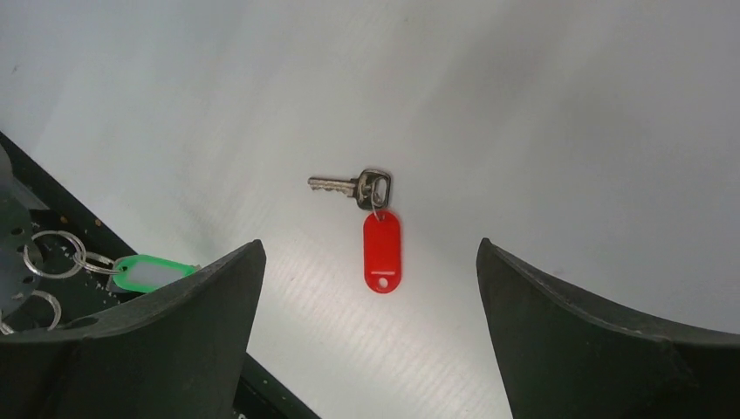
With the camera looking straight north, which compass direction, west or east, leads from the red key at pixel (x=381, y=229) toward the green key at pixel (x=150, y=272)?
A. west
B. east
A.
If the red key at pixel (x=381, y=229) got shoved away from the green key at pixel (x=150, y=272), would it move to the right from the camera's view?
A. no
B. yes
B.
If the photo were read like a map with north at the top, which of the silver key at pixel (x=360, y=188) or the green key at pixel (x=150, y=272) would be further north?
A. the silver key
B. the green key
A.
